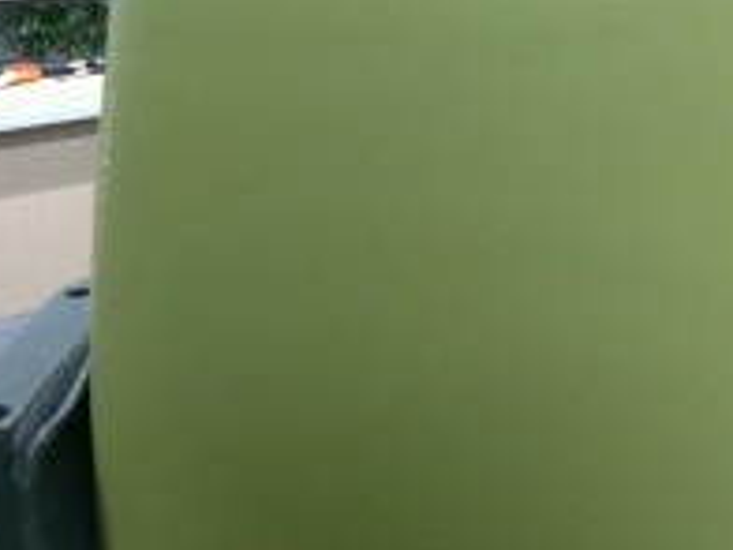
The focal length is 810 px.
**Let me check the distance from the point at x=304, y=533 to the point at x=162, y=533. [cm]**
1.3

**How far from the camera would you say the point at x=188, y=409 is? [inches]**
2.4

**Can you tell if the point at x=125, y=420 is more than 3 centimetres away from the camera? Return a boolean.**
true

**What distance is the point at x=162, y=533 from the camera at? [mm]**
65

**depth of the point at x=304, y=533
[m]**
0.060

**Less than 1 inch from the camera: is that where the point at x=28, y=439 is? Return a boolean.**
false

